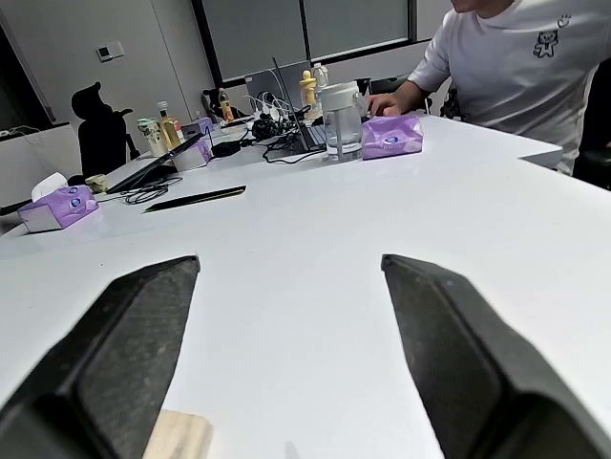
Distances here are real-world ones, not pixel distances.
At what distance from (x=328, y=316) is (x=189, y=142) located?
2.658ft

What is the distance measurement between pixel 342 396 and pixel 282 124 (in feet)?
3.363

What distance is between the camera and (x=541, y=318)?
208 millimetres

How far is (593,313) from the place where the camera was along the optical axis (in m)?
0.203

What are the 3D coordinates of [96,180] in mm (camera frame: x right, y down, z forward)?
(-561, -183, 809)

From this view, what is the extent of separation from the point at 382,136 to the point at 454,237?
0.356 meters

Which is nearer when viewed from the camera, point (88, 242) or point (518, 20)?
point (88, 242)

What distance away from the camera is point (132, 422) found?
0.204 feet

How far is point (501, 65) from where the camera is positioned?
78.2 centimetres

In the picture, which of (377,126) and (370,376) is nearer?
(370,376)

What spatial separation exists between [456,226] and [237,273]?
0.848 feet

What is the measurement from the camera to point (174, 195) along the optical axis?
671 mm

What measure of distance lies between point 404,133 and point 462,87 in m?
0.491

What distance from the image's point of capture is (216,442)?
18.1 centimetres

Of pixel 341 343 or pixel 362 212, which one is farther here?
pixel 362 212

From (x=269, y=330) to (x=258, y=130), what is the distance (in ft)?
3.012

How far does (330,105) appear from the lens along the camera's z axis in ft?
1.947

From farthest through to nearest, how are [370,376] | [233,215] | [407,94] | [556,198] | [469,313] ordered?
[407,94]
[233,215]
[556,198]
[370,376]
[469,313]

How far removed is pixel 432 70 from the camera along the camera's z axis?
0.942m

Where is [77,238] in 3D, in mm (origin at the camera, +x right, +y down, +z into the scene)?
(-415, -14, 546)

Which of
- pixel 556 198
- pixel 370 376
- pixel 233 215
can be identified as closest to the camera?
pixel 370 376

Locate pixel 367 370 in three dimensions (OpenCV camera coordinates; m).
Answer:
(0.047, 0.087, 0.202)

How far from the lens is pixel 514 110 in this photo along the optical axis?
2.694 feet
